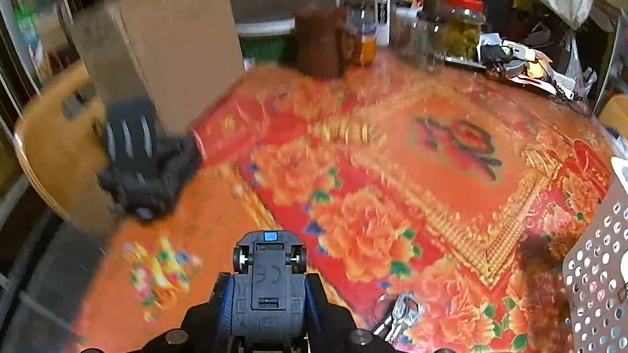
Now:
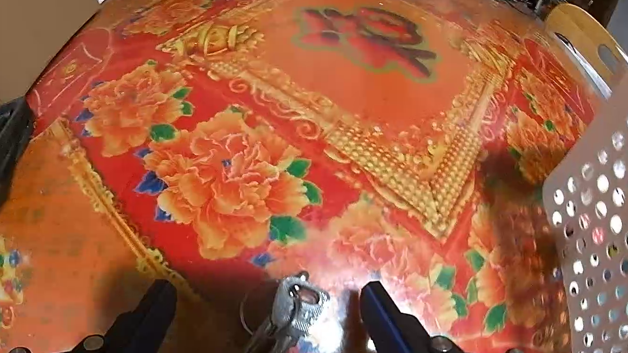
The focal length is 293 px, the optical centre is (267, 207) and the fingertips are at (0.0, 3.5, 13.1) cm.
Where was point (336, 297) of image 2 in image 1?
[425, 312]
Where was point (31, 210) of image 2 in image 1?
[201, 225]
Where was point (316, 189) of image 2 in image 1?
[419, 248]
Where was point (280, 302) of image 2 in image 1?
[398, 305]
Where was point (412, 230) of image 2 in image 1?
[472, 279]
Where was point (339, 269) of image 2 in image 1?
[428, 297]
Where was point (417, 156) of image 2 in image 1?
[480, 235]
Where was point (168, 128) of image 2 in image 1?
[325, 194]
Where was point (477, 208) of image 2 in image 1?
[514, 271]
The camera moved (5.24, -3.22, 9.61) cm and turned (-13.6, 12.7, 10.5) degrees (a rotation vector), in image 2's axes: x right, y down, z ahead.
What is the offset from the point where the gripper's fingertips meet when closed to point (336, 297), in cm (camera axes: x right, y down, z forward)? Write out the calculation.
In image 1: (425, 312)
Lens distortion: too large to triangulate
Depth by eye ~ 13.8 cm
Right of the camera ~ 3.4 cm
Down from the camera ~ 4.5 cm
From the fingertips = (right, down, depth) - fingertips = (3.4, 4.5, 13.8) - (0.0, 3.5, 13.1) = (3.4, 1.0, 0.7) cm
Is that point where the fingertips would close? maybe
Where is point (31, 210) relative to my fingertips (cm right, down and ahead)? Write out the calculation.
In image 1: (201, 225)
Lens distortion: too large to triangulate
Depth by eye ~ 16.8 cm
Right of the camera ~ -18.0 cm
Down from the camera ~ 0.2 cm
From the fingertips = (right, down, depth) - fingertips = (-18.0, 0.2, 16.8) - (0.0, 3.5, 13.1) = (-18.0, -3.3, 3.7) cm
Is that point where the fingertips would close? no
